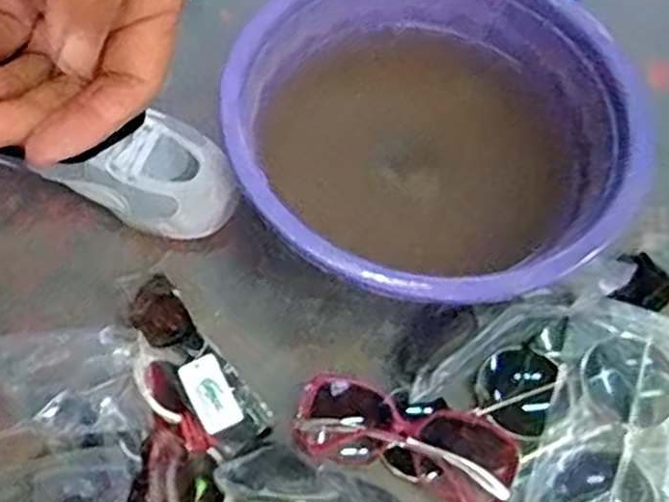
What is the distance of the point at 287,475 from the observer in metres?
0.511

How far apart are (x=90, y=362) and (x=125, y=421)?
47mm

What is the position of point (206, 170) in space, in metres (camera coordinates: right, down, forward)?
(-0.100, -0.063, 0.586)

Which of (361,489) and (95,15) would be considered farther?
(361,489)

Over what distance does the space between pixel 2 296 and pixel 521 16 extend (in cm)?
47.1

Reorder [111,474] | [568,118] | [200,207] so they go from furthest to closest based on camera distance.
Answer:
[568,118]
[200,207]
[111,474]

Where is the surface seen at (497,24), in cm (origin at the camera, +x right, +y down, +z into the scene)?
(13.2, -18.9, 65.6)

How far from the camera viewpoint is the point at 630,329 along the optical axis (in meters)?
0.608

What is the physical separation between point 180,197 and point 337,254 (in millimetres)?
144

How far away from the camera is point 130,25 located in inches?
8.60

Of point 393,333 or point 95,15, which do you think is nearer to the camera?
point 95,15

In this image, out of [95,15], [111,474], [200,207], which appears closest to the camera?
[95,15]

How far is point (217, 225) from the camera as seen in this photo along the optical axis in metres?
0.581

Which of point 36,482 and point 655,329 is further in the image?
point 655,329

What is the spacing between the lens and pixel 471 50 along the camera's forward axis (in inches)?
26.05

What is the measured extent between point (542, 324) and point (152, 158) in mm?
310

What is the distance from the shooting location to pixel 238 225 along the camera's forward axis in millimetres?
625

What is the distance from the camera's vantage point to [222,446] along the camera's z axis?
527mm

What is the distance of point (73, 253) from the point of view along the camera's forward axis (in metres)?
0.590

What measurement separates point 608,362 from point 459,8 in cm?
30.1

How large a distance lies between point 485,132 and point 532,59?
70 mm

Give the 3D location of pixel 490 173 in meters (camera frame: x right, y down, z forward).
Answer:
(0.122, -0.064, 0.643)

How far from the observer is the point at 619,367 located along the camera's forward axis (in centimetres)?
56.8
